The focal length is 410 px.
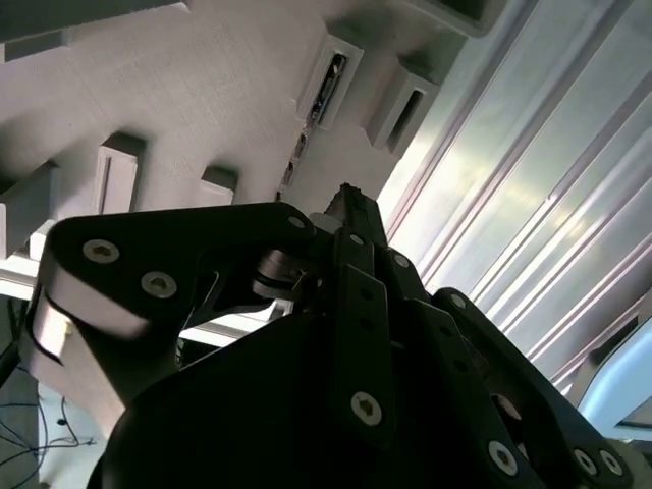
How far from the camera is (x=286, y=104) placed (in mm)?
190

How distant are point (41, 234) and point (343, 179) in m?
0.176

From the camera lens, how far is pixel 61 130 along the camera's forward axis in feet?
0.626

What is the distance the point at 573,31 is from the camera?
182mm

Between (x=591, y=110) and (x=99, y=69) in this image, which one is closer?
(x=99, y=69)

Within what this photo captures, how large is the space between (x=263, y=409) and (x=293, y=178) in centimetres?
15.4

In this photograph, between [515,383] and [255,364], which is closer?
[255,364]

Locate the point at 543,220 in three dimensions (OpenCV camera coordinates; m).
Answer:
(0.132, -0.012, 0.241)

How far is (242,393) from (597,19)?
0.217m

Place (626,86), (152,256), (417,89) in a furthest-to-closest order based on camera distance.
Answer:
(626,86) → (417,89) → (152,256)

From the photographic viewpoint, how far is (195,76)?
18.0 cm

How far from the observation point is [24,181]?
0.184 m

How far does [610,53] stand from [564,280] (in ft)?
0.470

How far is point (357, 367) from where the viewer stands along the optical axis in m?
0.073

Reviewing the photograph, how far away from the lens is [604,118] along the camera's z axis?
0.678 feet

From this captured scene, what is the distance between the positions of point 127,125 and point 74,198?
5.4cm

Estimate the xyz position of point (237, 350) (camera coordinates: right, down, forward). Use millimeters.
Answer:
(-16, 21, 75)

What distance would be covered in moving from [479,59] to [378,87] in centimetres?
4.9

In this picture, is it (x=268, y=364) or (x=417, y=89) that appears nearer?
(x=268, y=364)

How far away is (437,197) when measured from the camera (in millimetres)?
229

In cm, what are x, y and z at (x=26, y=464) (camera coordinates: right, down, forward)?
(-127.7, 95.6, 171.4)

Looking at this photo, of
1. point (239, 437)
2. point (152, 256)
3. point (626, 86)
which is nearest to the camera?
point (239, 437)

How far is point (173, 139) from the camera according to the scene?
0.196m
